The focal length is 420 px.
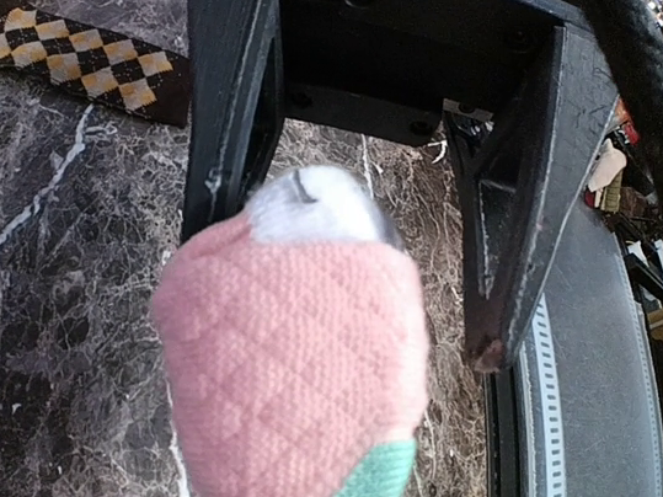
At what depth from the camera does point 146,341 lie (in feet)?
0.645

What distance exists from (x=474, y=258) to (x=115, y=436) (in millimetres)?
174

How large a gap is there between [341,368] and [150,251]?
0.187m

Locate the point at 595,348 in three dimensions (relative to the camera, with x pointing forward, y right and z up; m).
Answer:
(0.458, 0.340, -0.123)

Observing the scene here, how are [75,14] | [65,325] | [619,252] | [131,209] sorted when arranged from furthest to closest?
[619,252] → [75,14] → [131,209] → [65,325]

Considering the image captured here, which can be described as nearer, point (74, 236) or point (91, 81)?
point (74, 236)

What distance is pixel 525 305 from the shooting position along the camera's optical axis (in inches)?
3.12

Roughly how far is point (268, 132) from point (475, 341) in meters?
0.079

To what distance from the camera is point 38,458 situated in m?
0.141

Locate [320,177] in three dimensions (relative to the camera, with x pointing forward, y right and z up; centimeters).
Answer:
(7.5, -0.2, 1.3)

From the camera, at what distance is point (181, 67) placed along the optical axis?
0.285 metres

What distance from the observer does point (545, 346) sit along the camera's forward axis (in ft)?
1.269

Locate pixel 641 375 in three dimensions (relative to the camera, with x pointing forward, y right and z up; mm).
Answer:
(528, 498, -194)

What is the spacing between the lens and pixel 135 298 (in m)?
0.203

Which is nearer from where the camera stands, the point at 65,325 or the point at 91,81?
the point at 65,325

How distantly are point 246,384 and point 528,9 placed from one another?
99mm

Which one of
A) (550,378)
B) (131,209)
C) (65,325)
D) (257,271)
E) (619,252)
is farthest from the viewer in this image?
(619,252)

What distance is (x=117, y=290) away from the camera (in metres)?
0.198

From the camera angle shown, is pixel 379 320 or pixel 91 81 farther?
pixel 91 81

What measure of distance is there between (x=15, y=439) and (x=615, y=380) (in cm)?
62.5

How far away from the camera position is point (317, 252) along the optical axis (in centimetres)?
6.7

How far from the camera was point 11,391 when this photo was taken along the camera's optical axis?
147 mm

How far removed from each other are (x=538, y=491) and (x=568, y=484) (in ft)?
0.214
